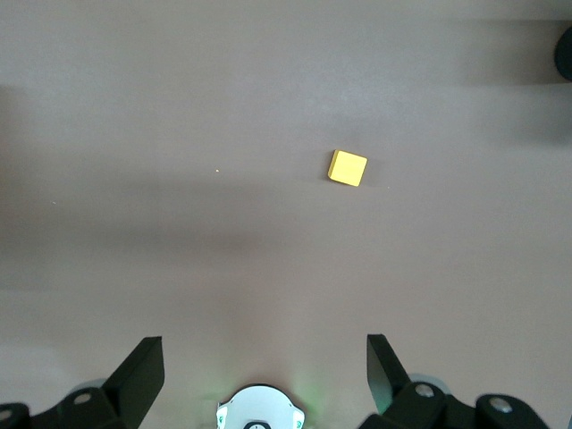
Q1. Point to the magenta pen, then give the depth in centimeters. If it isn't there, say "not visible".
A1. not visible

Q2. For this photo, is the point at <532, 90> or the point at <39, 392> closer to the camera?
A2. point at <532, 90>

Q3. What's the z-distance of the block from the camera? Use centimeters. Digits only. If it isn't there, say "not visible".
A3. 57.7

